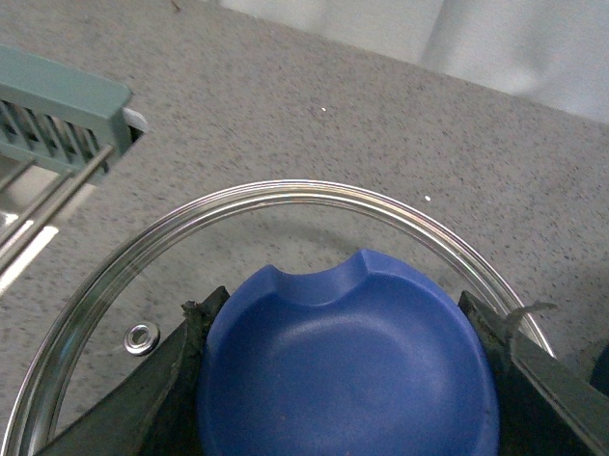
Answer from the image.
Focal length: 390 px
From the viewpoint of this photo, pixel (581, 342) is 8.0 in away.
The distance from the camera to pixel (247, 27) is 14.3 in.
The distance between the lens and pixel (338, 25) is 14.0 in.
